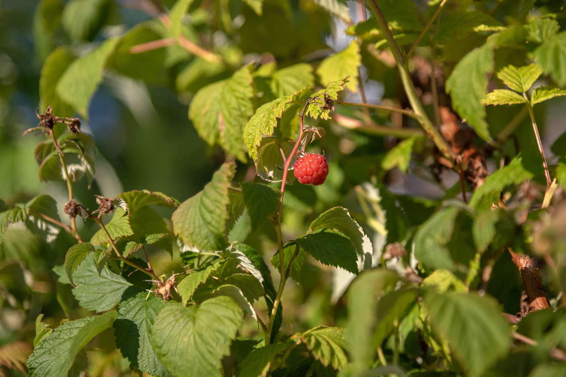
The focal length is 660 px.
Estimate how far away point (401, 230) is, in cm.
44.6
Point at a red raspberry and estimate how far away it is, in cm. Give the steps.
Location: (311, 169)
Edges: (293, 169), (328, 169)
Size in pixels = 328 - 293 = 35 px
Physical size ~ 1.9 cm
Distance from the camera = focal length * physical size / size in pixels = 660 * 1.9 / 35 = 35.8 cm
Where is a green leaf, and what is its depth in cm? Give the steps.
Location: (365, 313)
Edges: (353, 374), (374, 268)
Size in pixels = sqrt((374 - 353)**2 + (374 - 268)**2) = 108 px
Physical size ~ 4.3 cm
Distance from the camera = focal length * physical size / size in pixels = 660 * 4.3 / 108 = 26.3 cm
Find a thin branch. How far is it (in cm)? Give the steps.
Location: (278, 224)
Edges: (266, 344), (311, 98)
Size in pixels = sqrt((311 - 266)**2 + (344 - 98)**2) = 250 px
Physical size ~ 13.2 cm
Distance from the camera = focal length * physical size / size in pixels = 660 * 13.2 / 250 = 34.8 cm
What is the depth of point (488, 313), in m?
0.256
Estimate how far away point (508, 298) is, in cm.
43.5
